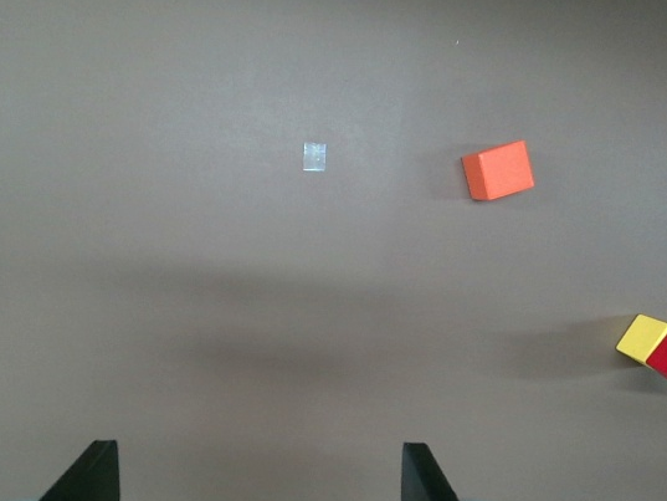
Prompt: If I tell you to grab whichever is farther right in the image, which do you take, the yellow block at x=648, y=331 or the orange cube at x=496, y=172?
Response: The yellow block.

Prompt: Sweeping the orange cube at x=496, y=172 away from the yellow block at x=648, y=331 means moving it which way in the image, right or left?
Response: Left.

